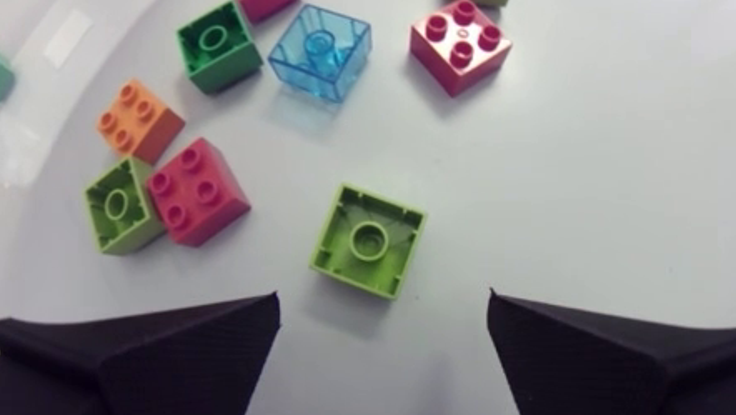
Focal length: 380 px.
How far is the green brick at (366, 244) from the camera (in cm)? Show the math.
Actual span: about 3.2 cm
Endpoints: (352, 284), (383, 199)
Span in the image = sqrt((383 - 352)^2 + (284 - 199)^2) = 90 px
Depth = focal length * actual span / span in the image = 380 * 3.2 / 90 = 13.5 cm
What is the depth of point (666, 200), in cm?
14.9
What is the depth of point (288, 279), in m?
0.146
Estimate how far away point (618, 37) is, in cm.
16.6
